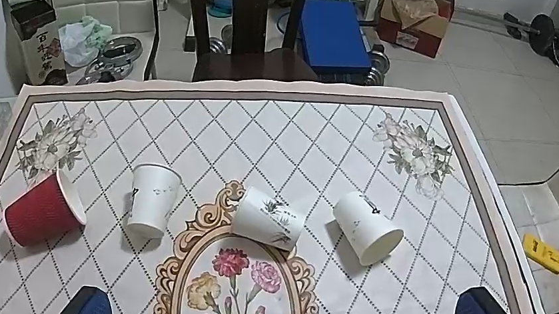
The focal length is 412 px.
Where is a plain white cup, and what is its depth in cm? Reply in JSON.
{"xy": [367, 229], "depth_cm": 54.0}
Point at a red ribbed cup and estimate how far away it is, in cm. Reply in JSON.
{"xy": [44, 216], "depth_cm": 49.4}
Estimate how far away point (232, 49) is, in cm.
137.8
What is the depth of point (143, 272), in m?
0.531
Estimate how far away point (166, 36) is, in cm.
208.6
